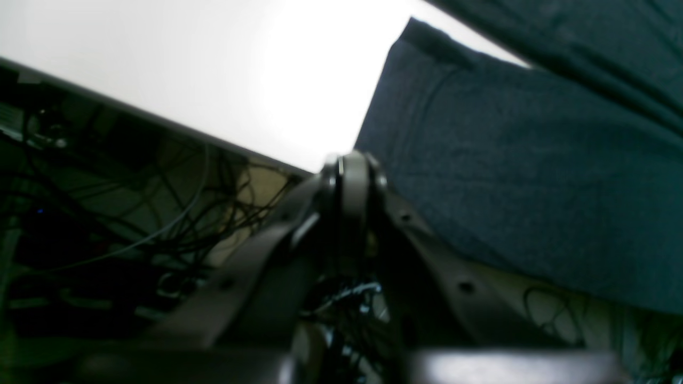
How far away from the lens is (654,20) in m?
0.202

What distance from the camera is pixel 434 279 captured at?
0.063 meters

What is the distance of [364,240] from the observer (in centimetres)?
10.2

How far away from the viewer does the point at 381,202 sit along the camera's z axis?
93 millimetres

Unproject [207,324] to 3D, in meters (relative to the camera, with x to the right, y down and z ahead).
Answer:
(-0.025, 0.023, 0.052)

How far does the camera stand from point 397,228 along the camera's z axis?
81mm

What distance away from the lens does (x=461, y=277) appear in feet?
0.209

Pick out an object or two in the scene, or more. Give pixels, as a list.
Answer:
- sleeve cuff [480,139]

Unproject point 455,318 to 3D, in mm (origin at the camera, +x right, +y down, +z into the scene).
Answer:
(21, 24, 55)

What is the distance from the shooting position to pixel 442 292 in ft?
0.198

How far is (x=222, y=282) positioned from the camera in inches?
2.45
